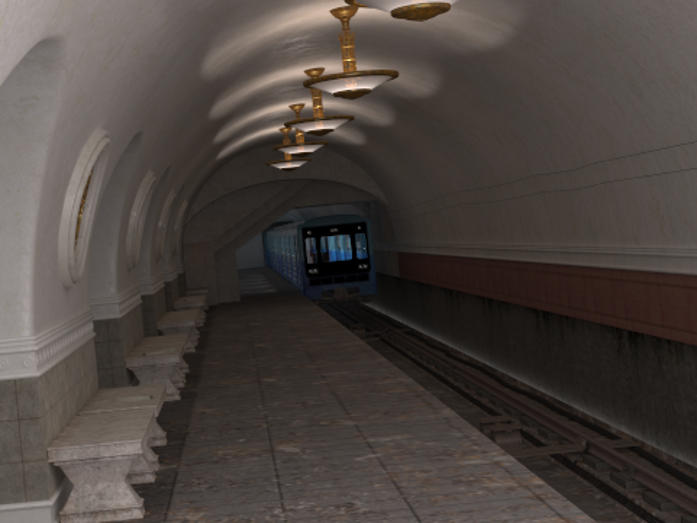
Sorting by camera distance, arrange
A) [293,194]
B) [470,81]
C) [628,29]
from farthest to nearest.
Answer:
[293,194] > [470,81] > [628,29]

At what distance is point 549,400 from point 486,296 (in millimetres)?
4002

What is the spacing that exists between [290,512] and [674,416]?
22.3 ft

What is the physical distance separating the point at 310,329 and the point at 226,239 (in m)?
12.0

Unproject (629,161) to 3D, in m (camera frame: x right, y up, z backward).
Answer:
(2.85, 1.02, -13.41)

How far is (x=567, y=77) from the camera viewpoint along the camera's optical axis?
13.4 m

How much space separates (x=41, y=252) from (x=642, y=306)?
7.72 metres

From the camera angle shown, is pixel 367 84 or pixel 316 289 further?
pixel 316 289

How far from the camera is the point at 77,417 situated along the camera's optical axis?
9.44 m

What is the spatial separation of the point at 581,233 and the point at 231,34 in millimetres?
5711

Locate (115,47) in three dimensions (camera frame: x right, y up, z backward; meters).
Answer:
(-1.51, 1.39, -8.22)

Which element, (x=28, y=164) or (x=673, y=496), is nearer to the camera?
(x=28, y=164)

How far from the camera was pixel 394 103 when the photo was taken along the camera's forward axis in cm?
2096

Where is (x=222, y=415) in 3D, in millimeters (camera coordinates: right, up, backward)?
(-1243, -1512, -12630)

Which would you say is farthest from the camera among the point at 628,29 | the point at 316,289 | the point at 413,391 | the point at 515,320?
the point at 316,289

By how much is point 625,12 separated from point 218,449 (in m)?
4.90

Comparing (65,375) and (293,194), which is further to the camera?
(293,194)

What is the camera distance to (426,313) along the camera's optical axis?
99.6ft

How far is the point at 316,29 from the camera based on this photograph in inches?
575

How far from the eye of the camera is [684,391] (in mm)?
13304

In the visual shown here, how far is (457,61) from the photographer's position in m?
15.8

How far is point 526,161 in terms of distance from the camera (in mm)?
17399

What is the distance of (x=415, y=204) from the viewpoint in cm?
2872
